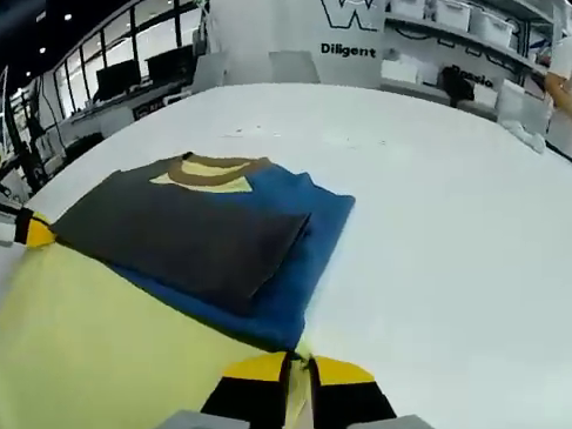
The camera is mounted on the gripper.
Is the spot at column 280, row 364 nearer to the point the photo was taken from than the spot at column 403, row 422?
no
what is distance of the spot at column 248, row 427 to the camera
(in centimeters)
5.3 centimetres
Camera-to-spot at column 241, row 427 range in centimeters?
5.1 centimetres
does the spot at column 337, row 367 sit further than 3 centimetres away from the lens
yes
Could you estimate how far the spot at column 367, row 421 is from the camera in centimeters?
5.2 centimetres
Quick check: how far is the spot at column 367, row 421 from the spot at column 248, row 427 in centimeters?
3.6 centimetres
